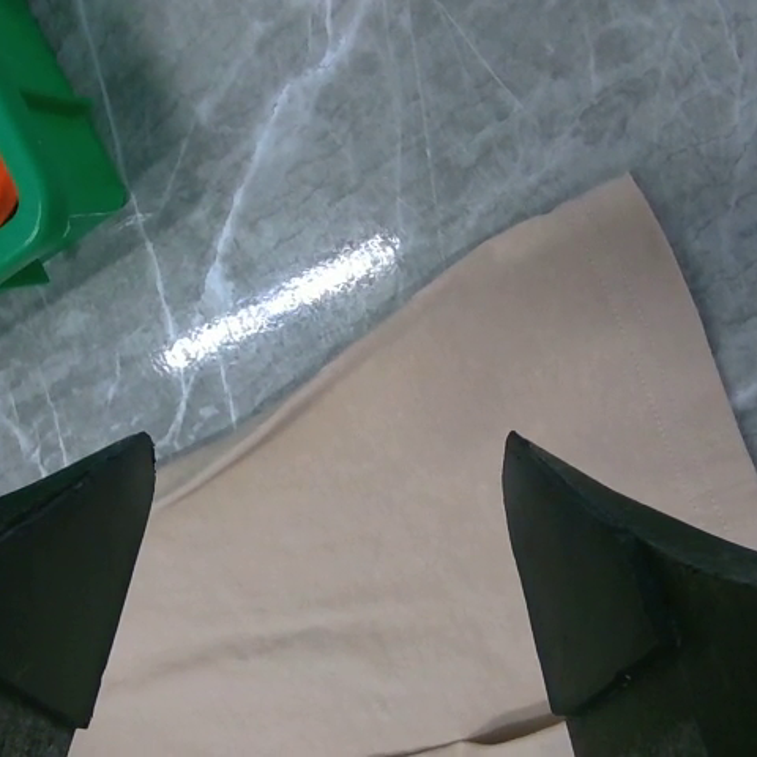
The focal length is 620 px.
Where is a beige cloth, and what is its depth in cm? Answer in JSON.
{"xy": [325, 603], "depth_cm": 27.5}
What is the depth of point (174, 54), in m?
0.23
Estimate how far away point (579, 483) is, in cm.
10.9
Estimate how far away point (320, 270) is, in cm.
23.6
